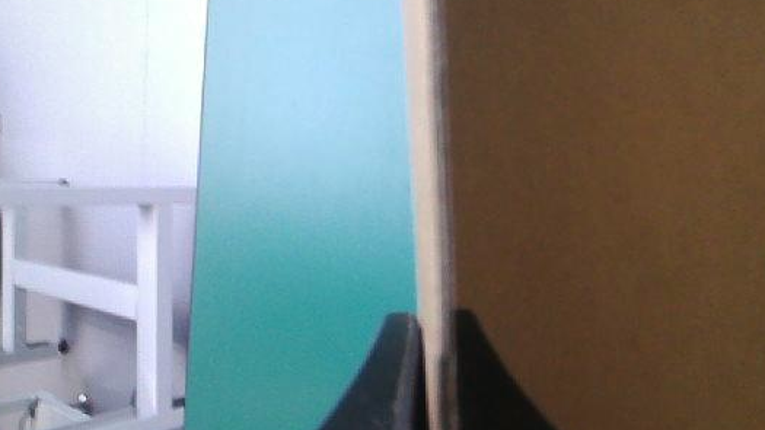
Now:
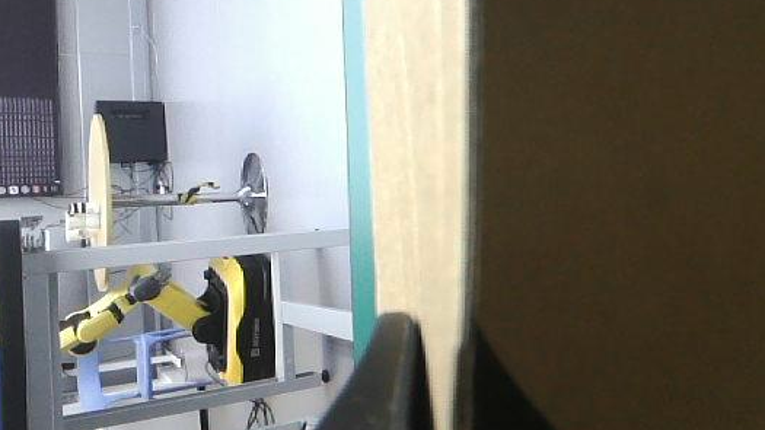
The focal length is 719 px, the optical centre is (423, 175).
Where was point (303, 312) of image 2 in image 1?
[42, 275]
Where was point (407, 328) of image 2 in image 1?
on the gripper
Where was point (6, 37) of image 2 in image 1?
out of view
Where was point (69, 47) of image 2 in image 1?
out of view
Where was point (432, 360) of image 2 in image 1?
moved
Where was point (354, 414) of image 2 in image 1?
on the gripper
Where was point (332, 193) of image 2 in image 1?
[93, 145]
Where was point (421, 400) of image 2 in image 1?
on the gripper
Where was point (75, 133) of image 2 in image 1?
out of view
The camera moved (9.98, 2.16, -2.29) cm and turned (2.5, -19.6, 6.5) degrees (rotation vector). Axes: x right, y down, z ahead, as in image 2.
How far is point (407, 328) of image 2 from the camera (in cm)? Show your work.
Same point in image 1: it moves with the camera, so can't triangulate
Estimated depth ≈ 10.8 cm
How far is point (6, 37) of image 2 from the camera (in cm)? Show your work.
Same point in image 1: out of view, so can't triangulate
Estimated depth ≈ 415.0 cm
